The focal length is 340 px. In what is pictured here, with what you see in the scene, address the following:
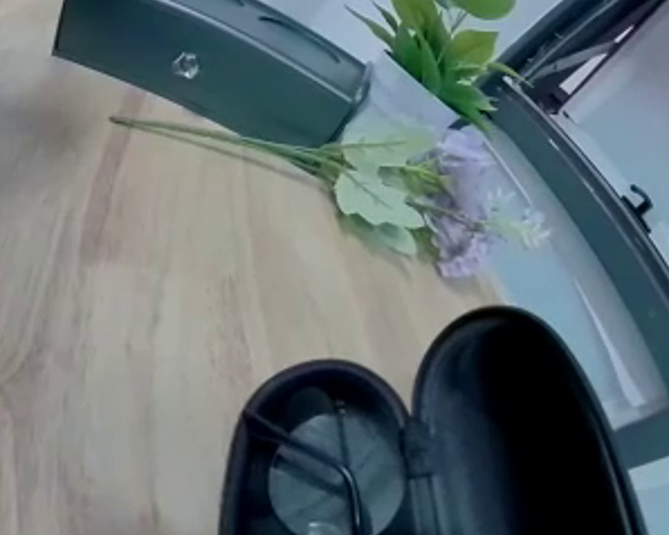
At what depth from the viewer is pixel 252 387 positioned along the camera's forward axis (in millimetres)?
147

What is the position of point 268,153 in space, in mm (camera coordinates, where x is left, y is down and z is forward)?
(54, -93, 287)

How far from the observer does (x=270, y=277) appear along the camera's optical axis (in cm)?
20.0

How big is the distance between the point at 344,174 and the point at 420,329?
0.429 feet

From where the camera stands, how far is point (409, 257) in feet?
0.99

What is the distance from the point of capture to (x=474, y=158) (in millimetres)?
243

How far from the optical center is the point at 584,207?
61.9cm

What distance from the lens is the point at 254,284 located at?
19.1 cm

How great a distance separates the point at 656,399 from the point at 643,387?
3.4 centimetres

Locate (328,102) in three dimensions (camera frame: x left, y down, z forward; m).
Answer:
(0.006, -0.126, 0.264)

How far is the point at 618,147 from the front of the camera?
2.335 ft

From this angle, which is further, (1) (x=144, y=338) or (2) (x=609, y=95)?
(2) (x=609, y=95)

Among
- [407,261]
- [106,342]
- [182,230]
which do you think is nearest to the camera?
[106,342]

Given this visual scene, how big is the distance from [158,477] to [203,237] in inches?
5.04

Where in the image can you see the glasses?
(319, 482)

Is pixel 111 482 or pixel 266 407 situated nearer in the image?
pixel 111 482

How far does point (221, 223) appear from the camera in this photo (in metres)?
0.21

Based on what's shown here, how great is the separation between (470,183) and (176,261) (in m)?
0.21
